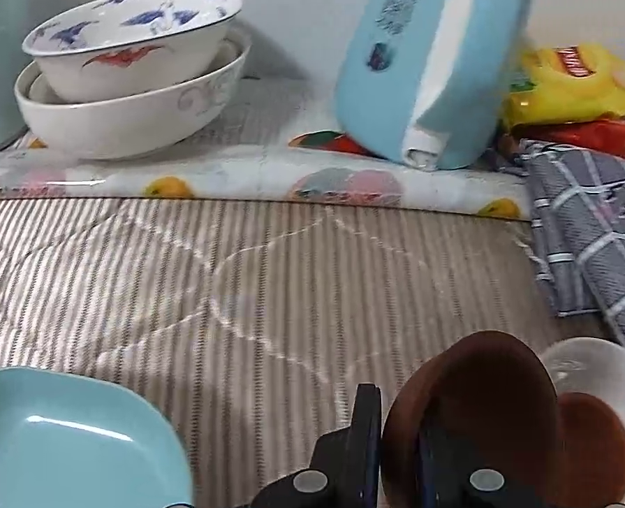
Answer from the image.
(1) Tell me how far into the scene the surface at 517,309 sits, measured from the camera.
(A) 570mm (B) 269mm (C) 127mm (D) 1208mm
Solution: B
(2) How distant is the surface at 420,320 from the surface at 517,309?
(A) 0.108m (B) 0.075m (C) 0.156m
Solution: B
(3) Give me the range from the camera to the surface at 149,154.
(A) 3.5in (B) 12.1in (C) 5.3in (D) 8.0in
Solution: B
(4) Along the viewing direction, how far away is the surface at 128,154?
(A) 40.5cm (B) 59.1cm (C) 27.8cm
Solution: C
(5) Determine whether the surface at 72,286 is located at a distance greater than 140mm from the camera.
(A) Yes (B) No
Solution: A
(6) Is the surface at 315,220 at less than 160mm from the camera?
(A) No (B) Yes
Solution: A
